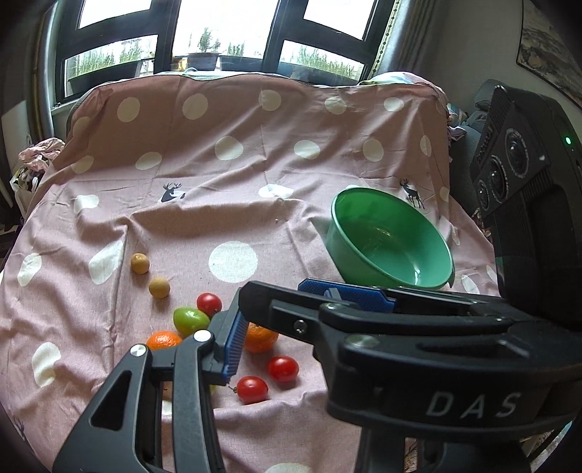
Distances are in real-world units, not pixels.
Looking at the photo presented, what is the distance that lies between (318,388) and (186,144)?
1.737ft

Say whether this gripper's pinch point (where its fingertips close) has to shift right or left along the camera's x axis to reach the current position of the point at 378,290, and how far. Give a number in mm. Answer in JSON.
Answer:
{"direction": "right", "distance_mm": 48}

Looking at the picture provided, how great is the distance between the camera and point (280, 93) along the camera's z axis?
0.523 m

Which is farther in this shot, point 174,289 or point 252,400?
point 174,289

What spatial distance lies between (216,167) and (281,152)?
159mm

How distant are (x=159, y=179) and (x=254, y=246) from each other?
257 mm

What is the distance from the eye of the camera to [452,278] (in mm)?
246

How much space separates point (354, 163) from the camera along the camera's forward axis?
560 mm

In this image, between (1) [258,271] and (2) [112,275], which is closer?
(2) [112,275]

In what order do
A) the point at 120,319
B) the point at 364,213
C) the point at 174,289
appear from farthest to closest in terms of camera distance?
the point at 364,213 > the point at 174,289 > the point at 120,319

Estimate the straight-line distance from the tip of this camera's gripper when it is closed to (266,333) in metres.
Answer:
0.090

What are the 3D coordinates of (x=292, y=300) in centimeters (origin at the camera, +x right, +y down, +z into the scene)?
(0.0, 2.3, 8.0)

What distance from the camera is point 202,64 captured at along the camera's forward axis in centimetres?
87.4

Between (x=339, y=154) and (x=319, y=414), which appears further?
(x=339, y=154)

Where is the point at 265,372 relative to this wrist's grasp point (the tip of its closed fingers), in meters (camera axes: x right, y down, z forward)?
(-0.027, 0.103, 0.067)

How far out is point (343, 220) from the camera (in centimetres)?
36.8

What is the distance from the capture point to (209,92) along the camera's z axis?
17.76 inches

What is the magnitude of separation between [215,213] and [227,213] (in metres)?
0.018

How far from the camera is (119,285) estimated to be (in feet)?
0.655

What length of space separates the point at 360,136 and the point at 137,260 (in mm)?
606

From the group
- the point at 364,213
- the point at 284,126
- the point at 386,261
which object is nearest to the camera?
the point at 386,261

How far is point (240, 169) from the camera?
42.3 centimetres

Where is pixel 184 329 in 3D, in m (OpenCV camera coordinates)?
(-0.106, 0.090, 0.190)

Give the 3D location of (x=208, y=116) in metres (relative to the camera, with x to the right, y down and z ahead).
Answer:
(-0.206, -0.302, 0.470)

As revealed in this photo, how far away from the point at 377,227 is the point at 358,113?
40.0 centimetres

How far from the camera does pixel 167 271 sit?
25.7 cm

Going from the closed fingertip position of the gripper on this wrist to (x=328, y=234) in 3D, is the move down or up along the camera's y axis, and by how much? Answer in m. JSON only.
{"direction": "up", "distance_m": 0.040}
